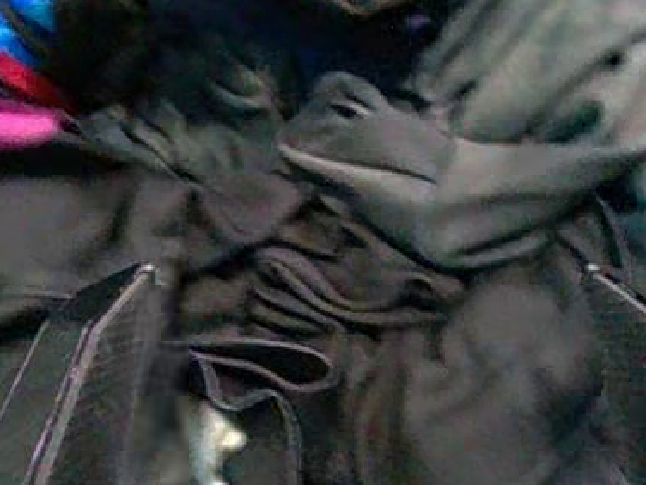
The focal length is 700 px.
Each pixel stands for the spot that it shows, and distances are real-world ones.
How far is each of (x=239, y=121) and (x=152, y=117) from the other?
3.4cm

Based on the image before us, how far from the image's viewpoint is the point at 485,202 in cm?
17.9

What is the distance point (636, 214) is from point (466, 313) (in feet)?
0.153

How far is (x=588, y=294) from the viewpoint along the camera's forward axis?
0.113m

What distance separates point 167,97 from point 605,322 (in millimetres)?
187

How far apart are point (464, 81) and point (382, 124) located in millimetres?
31

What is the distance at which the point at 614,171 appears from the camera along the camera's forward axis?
167mm

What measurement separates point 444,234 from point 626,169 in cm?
4.6

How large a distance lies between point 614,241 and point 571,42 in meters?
0.057

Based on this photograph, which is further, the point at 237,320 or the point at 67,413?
the point at 237,320

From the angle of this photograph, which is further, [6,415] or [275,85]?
[275,85]

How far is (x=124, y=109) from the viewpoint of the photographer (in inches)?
9.93

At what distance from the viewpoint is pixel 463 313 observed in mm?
175

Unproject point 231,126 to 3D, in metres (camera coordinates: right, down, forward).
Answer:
(-0.032, -0.041, 0.243)

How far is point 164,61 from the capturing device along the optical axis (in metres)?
0.250

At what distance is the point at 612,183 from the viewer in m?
0.171

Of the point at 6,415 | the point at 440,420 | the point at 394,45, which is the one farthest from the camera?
the point at 394,45

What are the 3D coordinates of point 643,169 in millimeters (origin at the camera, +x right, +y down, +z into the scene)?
(76, -17, 166)

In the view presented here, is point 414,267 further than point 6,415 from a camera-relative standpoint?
Yes

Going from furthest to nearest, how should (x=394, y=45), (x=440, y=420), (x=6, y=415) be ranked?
(x=394, y=45)
(x=440, y=420)
(x=6, y=415)

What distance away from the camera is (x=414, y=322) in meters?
0.180

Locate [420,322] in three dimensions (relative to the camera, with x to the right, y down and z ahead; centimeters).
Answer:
(2.5, 2.0, 18.0)

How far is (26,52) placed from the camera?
229 millimetres
